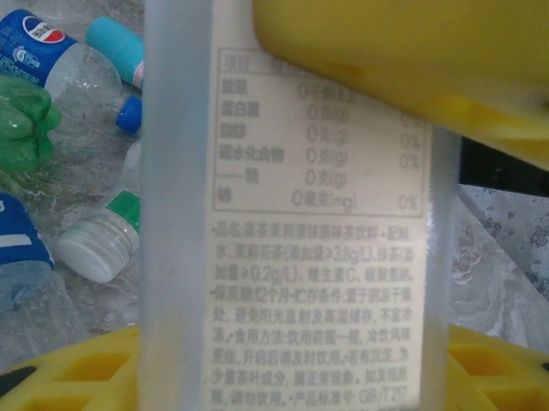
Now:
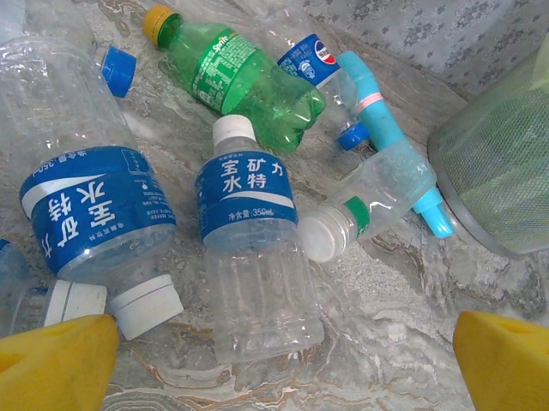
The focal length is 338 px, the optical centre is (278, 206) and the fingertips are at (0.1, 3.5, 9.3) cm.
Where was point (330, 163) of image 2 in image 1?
[118, 156]
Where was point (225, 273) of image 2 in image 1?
out of view
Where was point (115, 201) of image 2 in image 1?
out of view
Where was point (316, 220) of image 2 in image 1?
[71, 242]
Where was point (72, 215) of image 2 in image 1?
out of view
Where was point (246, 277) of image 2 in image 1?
out of view
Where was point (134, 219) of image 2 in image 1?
out of view
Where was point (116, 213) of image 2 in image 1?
out of view
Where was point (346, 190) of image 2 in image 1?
[115, 186]
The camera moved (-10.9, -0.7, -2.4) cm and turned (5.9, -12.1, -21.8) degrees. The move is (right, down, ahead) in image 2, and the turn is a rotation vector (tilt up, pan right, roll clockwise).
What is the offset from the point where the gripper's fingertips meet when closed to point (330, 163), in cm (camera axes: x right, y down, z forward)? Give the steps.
Match in image 1: (118, 156)
Lens distortion: small
Corrected for the turn = (118, 156) rotated by (-5.9, 12.1, 21.8) degrees = (219, 154)
Disparity in x = 219 − 330 = -111 px
Pixels from centre = 219 − 278 = -59 px
Depth = (focal length × move right − pixels from centre × move ahead) ÷ disparity = (338 × (-10.9) − (-59) × (-2.4)) ÷ (-111) = (-3684.2 − 141.6) ÷ (-111) = -3825.8 ÷ (-111) = 34.5 cm
Right of the camera = (x − centre x) × depth ÷ focal length = (330 − 278) × 34.5 ÷ 338 = 5.3 cm
Down from the camera = (y − centre y) × depth ÷ focal length = (163 − 206) × 34.5 ÷ 338 = -4.4 cm
Offset = (right, down, depth) − fingertips = (5.3, -4.4, 34.5) − (0.1, 3.5, 9.3) = (5.2, -7.9, 25.2) cm
Is that point where the fingertips would close? no
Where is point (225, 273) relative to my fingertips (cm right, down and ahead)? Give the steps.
Match in image 1: out of view, so can't triangulate
Estimated depth ≈ 18.1 cm
Right of the camera = (x − centre x) × depth ÷ focal length = (225 − 278) × 18.1 ÷ 338 = -2.8 cm
Down from the camera = (y − centre y) × depth ÷ focal length = (273 − 206) × 18.1 ÷ 338 = 3.6 cm
Offset = (right, down, depth) − fingertips = (-2.8, 3.6, 18.1) − (0.1, 3.5, 9.3) = (-2.9, 0.1, 8.8) cm
Is that point where the fingertips would close? no
